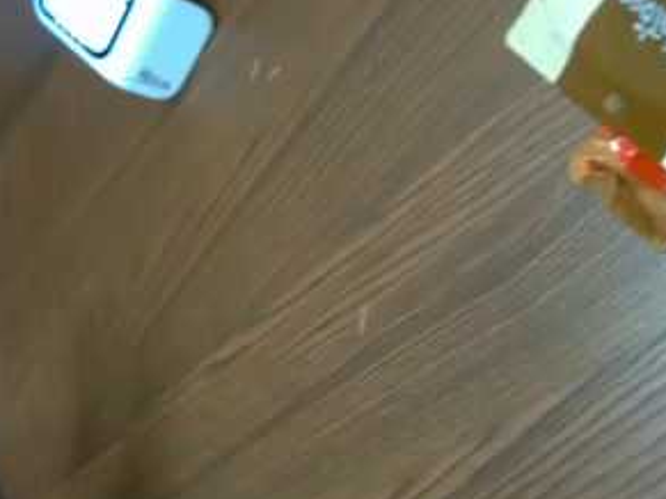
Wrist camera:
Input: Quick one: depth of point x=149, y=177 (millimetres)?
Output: about 679 mm
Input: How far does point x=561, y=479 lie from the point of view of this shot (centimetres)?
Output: about 42.1 cm
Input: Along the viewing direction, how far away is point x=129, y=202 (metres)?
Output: about 0.698 m
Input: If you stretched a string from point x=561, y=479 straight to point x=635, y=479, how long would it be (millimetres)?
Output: about 43 mm
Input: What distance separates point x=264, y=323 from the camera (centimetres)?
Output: about 58.1 cm
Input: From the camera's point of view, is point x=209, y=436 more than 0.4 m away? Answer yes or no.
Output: yes
